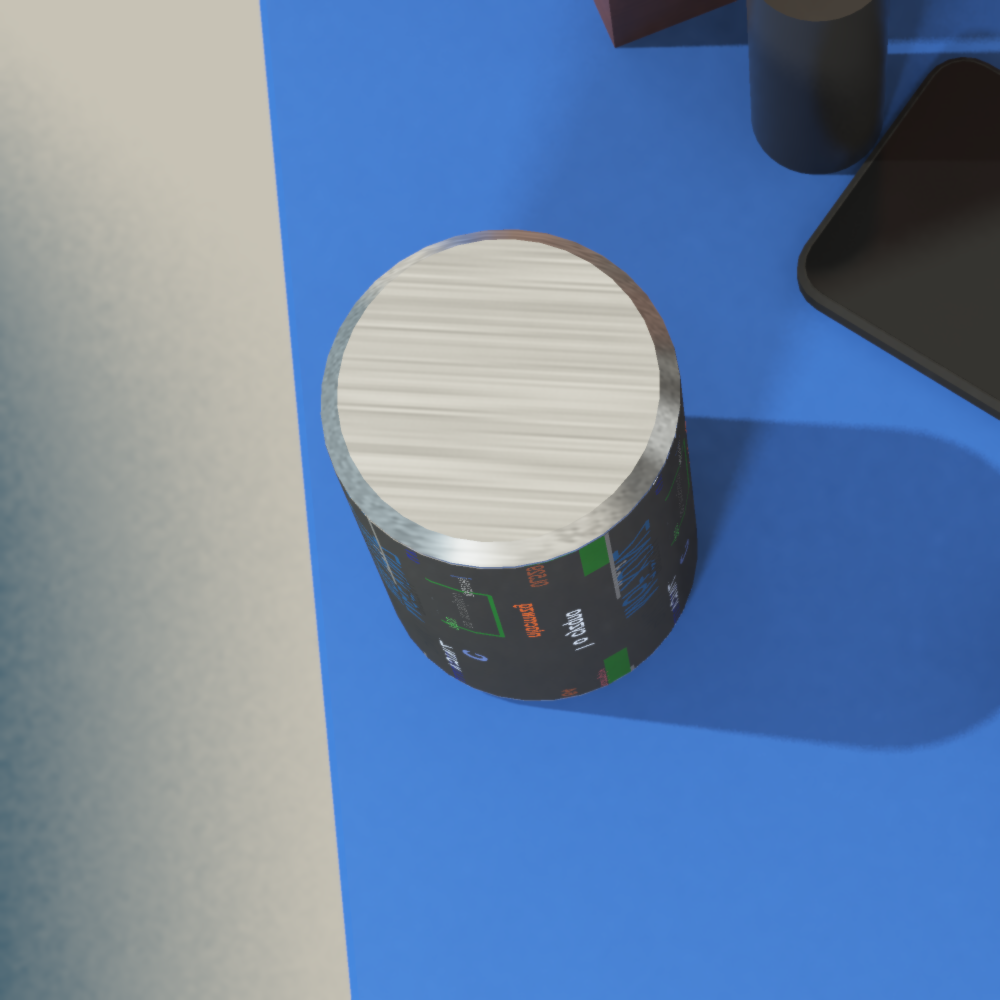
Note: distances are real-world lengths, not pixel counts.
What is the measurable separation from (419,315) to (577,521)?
0.06 metres

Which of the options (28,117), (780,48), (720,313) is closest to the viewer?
(780,48)

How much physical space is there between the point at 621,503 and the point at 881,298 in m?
0.14

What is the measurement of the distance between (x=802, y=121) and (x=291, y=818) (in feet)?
2.20

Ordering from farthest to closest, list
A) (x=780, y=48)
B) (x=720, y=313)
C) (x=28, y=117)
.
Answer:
(x=28, y=117) > (x=720, y=313) > (x=780, y=48)

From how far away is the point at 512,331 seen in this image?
631 millimetres

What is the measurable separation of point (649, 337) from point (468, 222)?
14.3 cm

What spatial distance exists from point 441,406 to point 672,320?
0.439 feet

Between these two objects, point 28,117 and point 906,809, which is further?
point 28,117

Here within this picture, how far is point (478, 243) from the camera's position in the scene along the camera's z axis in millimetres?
638

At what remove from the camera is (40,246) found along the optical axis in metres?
1.44

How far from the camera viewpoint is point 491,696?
720 millimetres

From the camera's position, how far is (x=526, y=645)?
2.202ft

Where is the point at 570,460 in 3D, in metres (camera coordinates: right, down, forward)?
(0.014, -0.008, 0.620)

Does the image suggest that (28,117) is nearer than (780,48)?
No

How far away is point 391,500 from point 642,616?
87 millimetres

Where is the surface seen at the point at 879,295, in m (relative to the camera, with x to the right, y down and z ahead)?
(0.090, -0.049, 0.735)

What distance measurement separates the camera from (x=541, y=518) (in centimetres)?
61.7

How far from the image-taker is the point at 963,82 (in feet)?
2.46

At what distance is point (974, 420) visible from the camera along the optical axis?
73.1 centimetres

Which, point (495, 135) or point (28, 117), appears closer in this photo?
point (495, 135)

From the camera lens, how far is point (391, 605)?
73.0cm

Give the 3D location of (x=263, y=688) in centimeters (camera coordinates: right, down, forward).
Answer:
(-10.4, 8.3, 135.9)
